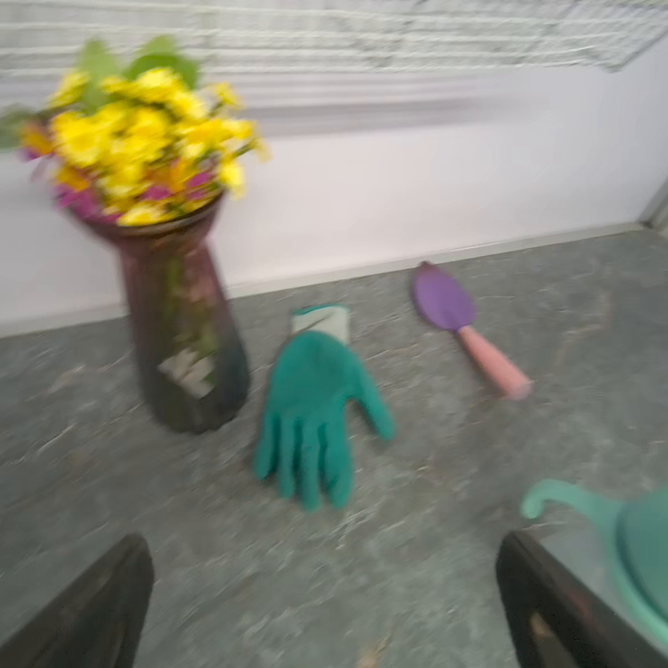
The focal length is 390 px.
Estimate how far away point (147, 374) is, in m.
0.32
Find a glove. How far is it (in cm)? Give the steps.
Location: (320, 375)
Opposite edges: (277, 478), (360, 361)
Size in the image = √((360 - 277)² + (478 - 361)²) = 143 px
Actual size ≈ 13.5 cm
Depth = focal length × actual size / size in the image = 390 × 13.5 / 143 = 36.8 cm
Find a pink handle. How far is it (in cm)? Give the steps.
Location: (503, 373)
Opposite edges: (459, 329), (526, 396)
Size in the image = √((526 - 459)² + (396 - 329)²) = 95 px
Actual size ≈ 10.0 cm
Depth = focal length × actual size / size in the image = 390 × 10.0 / 95 = 41.1 cm
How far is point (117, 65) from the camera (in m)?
0.20
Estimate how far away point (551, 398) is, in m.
0.42
